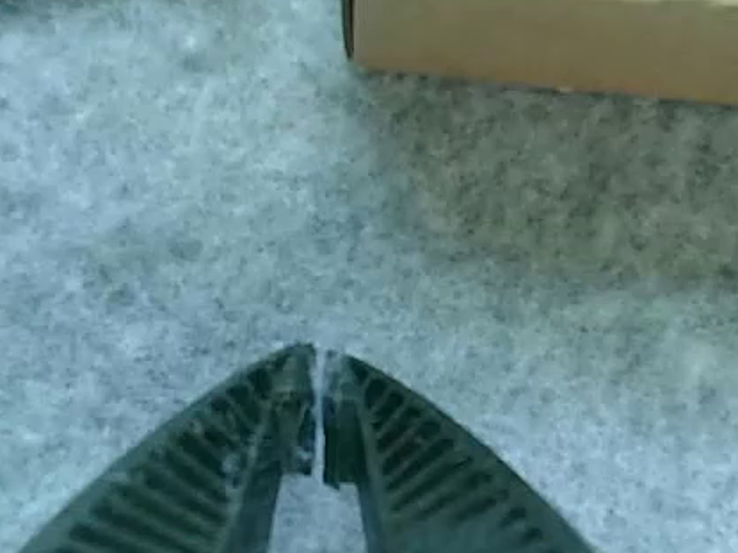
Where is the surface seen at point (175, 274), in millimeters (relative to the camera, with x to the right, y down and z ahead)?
(-34, 0, 139)

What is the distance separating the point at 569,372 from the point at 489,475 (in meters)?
0.045

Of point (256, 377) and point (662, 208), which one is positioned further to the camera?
point (662, 208)

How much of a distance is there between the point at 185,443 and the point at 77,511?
16 mm

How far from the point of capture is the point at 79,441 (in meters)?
0.137

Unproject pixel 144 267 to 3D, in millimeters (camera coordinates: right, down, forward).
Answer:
(-39, -2, 139)

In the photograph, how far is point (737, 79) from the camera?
125 mm

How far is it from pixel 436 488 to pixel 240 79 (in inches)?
3.18

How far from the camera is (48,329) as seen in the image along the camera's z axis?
0.454 ft

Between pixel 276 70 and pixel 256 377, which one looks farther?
pixel 276 70

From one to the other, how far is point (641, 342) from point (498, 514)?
59mm

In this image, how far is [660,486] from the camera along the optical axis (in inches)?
5.50

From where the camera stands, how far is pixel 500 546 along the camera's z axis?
8.9 cm

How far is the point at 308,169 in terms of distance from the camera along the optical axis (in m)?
0.141

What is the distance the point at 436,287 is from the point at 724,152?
5.8 cm

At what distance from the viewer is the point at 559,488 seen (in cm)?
13.9

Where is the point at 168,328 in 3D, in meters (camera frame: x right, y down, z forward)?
(-0.034, 0.009, 0.139)

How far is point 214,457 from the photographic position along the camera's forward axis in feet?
0.337

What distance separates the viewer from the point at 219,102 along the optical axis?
0.465 ft

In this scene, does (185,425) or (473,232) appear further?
(473,232)

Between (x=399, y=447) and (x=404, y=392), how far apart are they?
0.011 meters
